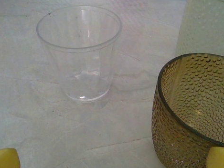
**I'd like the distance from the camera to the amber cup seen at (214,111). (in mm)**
approx. 148 millimeters

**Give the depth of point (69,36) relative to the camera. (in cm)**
approx. 19 centimeters

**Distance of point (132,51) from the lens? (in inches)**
approx. 10 inches

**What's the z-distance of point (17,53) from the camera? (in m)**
approx. 0.26 meters

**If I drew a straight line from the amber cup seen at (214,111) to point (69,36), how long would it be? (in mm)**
approx. 150 millimeters

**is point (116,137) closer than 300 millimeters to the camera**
yes

